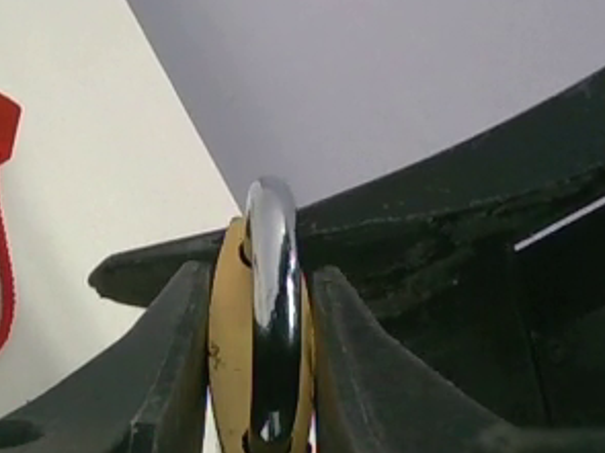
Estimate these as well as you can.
Report the depth value at the spot at pixel 199,44. -> approx. 0.61 m
Can you tell me whether the spot at pixel 366,255 or the spot at pixel 329,359 is closer to the camera? -> the spot at pixel 329,359
For the spot at pixel 109,361 and the spot at pixel 565,324, whose distance to the camera is larger? -> the spot at pixel 565,324
what depth is the spot at pixel 224,353 at -> approx. 0.13 m
Compute the depth of the spot at pixel 173,74 in camera coordinates. -> approx. 0.62 m
how far is it the spot at pixel 109,361 to the spot at pixel 224,353 -> approx. 0.03 m
